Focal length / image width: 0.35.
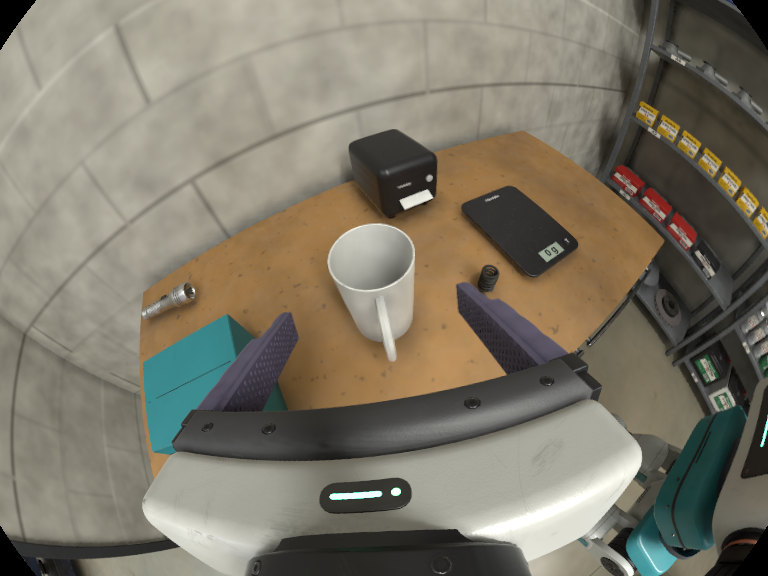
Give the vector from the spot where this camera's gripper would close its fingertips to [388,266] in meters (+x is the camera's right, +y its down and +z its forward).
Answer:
(0.013, -0.050, 0.190)

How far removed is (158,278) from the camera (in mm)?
564

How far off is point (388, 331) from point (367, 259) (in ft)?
0.466

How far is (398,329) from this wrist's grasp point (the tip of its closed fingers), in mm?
182

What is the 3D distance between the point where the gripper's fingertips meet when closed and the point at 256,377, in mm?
104

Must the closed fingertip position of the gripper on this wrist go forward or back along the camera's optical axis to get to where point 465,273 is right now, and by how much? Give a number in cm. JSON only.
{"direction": "forward", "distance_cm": 25.2}

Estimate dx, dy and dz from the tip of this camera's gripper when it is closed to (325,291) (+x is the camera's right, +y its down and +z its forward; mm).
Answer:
(-95, -13, 260)

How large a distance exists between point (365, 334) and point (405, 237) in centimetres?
16.3

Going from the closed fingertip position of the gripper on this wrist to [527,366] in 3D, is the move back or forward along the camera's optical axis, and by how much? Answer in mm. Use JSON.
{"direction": "back", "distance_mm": 107}

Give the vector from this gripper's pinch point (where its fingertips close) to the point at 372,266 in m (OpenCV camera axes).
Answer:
(-0.010, -0.050, 0.192)

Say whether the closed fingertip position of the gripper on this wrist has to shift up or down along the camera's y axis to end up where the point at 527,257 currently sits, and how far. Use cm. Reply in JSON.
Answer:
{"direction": "up", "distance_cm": 7.4}

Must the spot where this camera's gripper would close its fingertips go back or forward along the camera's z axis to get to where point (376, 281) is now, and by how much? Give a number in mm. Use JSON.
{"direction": "forward", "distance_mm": 223}

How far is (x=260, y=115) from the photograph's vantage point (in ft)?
1.441

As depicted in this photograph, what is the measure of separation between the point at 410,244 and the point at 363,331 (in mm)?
154

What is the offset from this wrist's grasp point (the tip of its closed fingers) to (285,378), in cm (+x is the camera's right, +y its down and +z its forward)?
(-14.6, 12.1, 17.9)

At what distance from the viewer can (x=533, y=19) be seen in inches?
17.28

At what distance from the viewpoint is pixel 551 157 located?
659mm

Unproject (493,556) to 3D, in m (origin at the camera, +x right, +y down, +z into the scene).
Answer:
(0.018, 0.044, 0.026)

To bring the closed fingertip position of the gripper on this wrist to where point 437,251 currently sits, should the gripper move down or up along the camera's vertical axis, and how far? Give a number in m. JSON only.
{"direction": "up", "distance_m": 0.086}

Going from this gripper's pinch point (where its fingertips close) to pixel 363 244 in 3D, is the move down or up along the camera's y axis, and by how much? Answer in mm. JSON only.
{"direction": "up", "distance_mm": 77}
